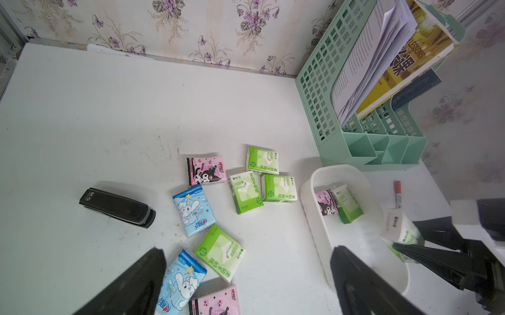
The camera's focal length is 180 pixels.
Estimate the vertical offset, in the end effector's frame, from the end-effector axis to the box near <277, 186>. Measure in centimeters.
Down: 14.0 centimeters.
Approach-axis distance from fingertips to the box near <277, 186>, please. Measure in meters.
~0.249 meters.
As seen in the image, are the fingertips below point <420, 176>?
Yes.
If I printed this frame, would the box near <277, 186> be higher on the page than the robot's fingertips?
Yes.
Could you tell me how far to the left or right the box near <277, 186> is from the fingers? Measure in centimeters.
Right: 6.1 centimeters.
